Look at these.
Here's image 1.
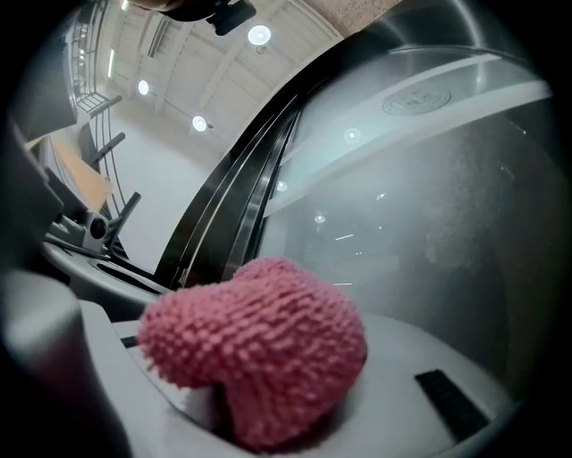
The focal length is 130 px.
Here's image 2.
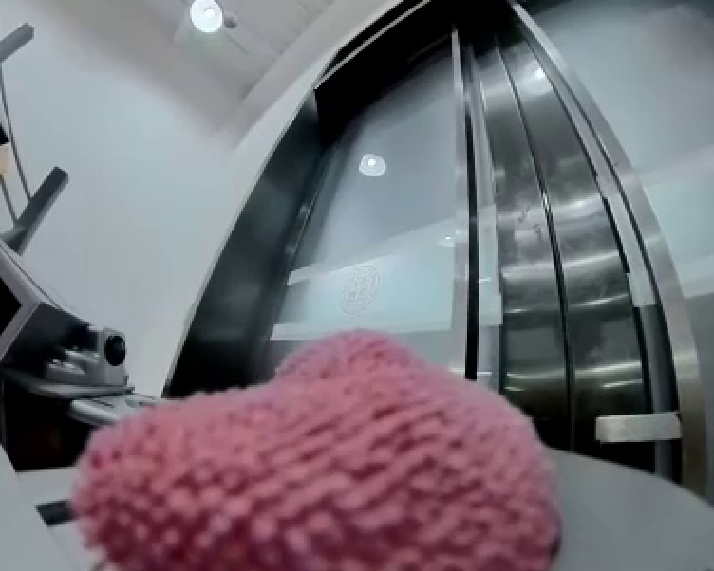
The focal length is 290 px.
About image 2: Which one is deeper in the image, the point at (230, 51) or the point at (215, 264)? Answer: The point at (230, 51)
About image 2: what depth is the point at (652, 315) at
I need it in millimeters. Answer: Around 247 millimetres
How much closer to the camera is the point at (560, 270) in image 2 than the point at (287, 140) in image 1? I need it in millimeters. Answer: 104 millimetres
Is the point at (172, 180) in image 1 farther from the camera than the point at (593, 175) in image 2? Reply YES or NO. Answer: YES
